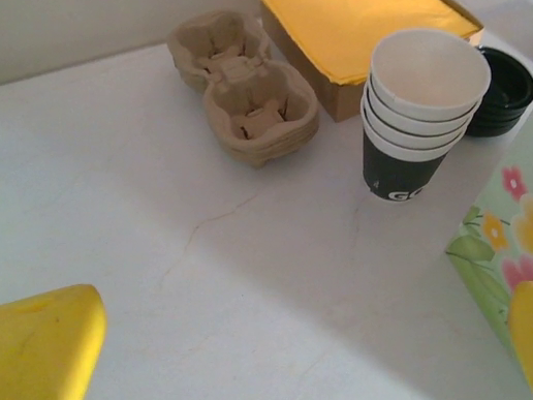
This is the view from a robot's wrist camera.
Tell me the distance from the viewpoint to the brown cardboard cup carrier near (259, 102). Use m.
0.448
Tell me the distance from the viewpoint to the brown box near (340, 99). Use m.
0.444
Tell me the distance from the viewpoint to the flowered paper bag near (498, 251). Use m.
0.293
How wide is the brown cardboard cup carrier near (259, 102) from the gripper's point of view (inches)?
3.7
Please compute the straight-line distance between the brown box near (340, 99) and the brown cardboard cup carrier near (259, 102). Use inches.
3.5
